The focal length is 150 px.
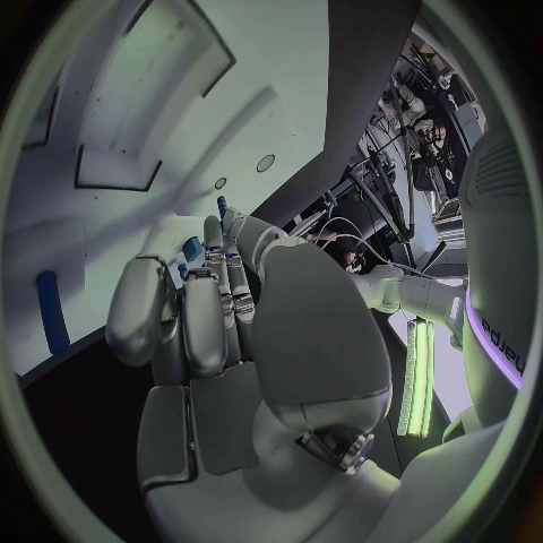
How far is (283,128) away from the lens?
0.114 metres

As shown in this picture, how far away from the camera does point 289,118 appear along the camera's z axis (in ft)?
0.351

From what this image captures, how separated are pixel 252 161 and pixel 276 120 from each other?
3.8 cm

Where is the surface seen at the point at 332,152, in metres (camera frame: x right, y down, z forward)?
(0.124, -0.182, 0.243)

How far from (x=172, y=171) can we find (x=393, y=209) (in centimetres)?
76.2

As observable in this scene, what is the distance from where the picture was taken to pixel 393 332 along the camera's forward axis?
155.2 cm

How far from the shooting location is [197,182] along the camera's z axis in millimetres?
107

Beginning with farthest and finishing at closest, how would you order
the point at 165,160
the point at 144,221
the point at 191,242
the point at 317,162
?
the point at 317,162, the point at 191,242, the point at 144,221, the point at 165,160

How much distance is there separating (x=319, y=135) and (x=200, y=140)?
161mm

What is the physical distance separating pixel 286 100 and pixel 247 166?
6.0 cm

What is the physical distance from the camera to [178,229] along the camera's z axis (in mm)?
140

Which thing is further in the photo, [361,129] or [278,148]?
[361,129]

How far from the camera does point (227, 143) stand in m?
0.091

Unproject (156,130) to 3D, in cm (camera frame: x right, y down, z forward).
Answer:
(-4.7, -4.7, 4.4)

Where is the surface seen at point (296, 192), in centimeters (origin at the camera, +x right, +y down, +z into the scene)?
(7.1, -14.9, 34.3)

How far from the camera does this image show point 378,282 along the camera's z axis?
13.84 inches

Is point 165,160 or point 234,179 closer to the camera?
point 165,160

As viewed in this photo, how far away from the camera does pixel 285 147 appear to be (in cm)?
14.4

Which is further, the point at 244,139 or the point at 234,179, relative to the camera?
the point at 234,179

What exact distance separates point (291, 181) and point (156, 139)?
24.7 cm

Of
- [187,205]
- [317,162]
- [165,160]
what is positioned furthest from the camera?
[317,162]

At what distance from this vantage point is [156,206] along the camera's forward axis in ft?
0.318

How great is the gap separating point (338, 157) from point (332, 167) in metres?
0.038
